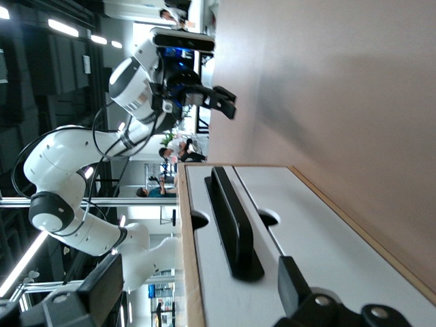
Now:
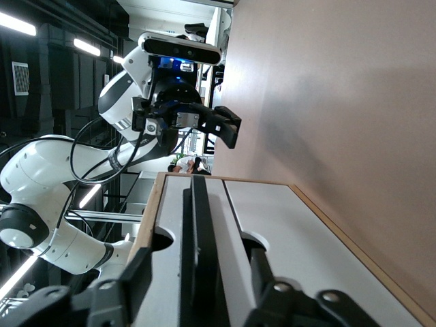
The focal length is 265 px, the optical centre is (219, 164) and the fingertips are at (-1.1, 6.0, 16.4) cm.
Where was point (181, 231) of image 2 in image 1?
[213, 212]
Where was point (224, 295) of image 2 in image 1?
[256, 254]
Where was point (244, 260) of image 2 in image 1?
[264, 230]
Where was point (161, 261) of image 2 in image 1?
[204, 236]
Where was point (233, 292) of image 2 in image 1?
[261, 252]
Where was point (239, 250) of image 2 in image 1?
[258, 223]
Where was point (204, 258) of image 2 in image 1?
[243, 229]
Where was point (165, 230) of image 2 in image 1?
[199, 212]
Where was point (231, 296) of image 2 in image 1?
[261, 255]
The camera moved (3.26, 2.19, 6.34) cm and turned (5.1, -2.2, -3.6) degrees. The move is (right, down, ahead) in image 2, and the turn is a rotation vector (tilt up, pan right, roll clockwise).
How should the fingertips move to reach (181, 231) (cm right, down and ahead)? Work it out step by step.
Same point in image 1: (213, 212)
Lens distortion: small
Without the rotation = (213, 212) rotated by (-5.1, 2.2, 3.6) degrees = (219, 237)
Parallax in x = 219 - 181 = 38 px
Pixels from centre = 219 - 219 = 0 px
Depth = (focal length * move right - pixels from centre * move ahead) / parallax = (265 * 3.26 - 0 * 6.34) / 38 = (863.9 - 0) / 38 = 863.9 / 38 = 22.7 cm
Right of the camera = (x - centre x) * depth / focal length = (181 - 219) * 22.7 / 265 = -3.3 cm
Down from the camera = (y - centre y) * depth / focal length = (231 - 164) * 22.7 / 265 = 5.7 cm
From the fingertips = (right, down, depth) - fingertips = (-3.3, 5.7, 22.7) - (-1.1, 6.0, 16.4) = (-2.2, -0.3, 6.3) cm
Between the fingers? no
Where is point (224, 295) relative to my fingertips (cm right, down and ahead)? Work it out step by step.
Same point in image 1: (256, 254)
Lens distortion: small
Without the rotation = (256, 254) rotated by (-5.1, 2.2, 3.6) degrees = (261, 284)
Parallax in x = 261 - 224 = 37 px
Pixels from centre = 261 - 219 = 42 px
Depth = (focal length * move right - pixels from centre * move ahead) / parallax = (265 * 3.26 - 42 * 6.34) / 37 = (863.9 - 266.28) / 37 = 597.62 / 37 = 16.2 cm
Right of the camera = (x - centre x) * depth / focal length = (224 - 219) * 16.2 / 265 = 0.3 cm
Down from the camera = (y - centre y) * depth / focal length = (295 - 164) * 16.2 / 265 = 8.0 cm
From the fingertips = (right, down, depth) - fingertips = (0.3, 8.0, 16.2) - (-1.1, 6.0, 16.4) = (1.4, 2.0, -0.2) cm
Between the fingers? no
